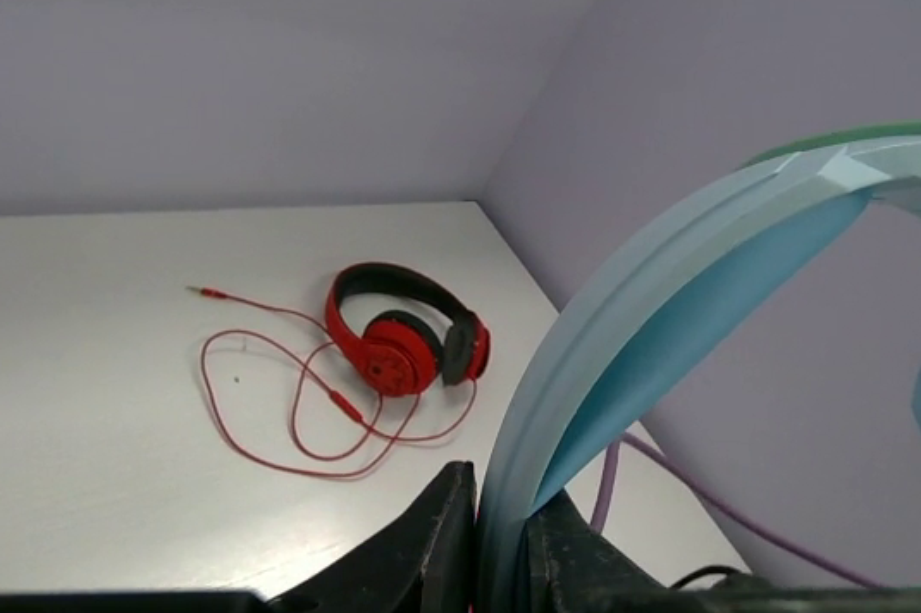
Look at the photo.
The headphones at (396,355) is approximately 18.0 cm in width.
